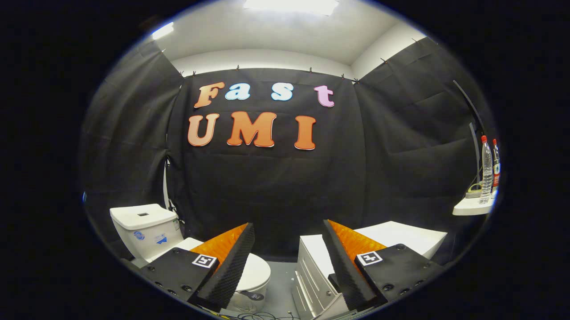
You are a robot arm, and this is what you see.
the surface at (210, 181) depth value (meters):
1.14
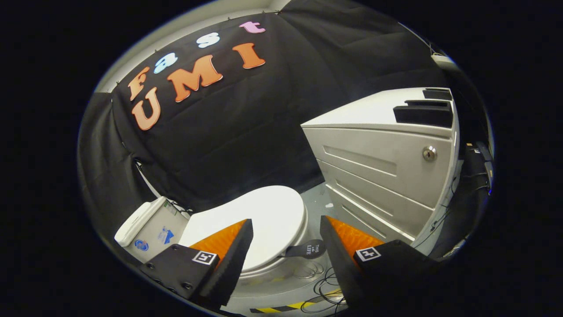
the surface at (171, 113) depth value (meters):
0.76
